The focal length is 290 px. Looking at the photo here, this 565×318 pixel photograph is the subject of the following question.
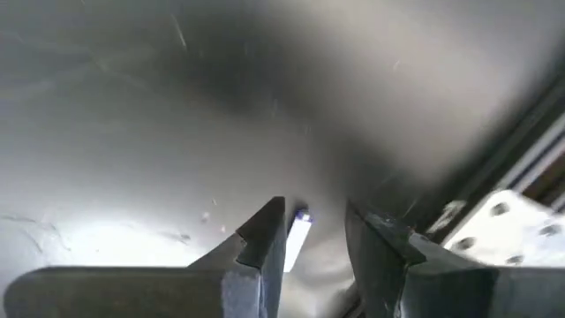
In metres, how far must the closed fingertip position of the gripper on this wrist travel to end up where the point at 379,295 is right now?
0.039

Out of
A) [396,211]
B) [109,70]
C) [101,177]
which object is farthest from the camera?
[396,211]

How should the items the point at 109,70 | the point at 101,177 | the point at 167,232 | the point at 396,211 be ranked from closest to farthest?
the point at 109,70
the point at 101,177
the point at 167,232
the point at 396,211

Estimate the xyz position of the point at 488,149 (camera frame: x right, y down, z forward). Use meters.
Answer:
(0.129, -0.007, 0.180)

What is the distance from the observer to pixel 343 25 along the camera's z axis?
0.128 metres

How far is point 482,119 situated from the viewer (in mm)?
169

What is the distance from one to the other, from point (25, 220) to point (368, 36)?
19.7 centimetres

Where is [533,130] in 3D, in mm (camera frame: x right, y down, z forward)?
(147, -18, 168)

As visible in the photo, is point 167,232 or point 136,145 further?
point 167,232

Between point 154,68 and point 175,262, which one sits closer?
point 154,68

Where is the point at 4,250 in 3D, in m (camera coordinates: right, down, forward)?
(-0.154, 0.049, 0.156)

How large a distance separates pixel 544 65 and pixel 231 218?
0.197 meters

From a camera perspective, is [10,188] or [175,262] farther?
[175,262]

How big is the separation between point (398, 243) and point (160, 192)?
0.128 metres

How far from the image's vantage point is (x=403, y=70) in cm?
14.4

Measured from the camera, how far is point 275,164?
159 mm

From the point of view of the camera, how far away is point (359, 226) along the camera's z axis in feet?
0.296

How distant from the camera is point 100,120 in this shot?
0.130 m

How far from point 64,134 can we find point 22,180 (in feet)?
0.115

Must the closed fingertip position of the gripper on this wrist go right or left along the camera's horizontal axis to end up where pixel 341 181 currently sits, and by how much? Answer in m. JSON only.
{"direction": "right", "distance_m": 0.023}

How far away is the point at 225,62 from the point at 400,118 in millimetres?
98

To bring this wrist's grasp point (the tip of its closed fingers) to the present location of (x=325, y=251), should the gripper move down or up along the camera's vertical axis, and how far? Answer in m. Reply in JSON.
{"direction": "down", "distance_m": 0.045}

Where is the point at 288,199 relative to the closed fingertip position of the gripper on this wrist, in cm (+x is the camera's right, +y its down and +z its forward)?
(-0.9, 0.5, 6.3)

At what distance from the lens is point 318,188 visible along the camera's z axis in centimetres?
17.2

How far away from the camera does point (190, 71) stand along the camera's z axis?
5.01 inches

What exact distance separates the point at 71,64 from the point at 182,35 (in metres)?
0.047

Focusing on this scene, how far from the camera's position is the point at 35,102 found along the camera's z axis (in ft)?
0.400
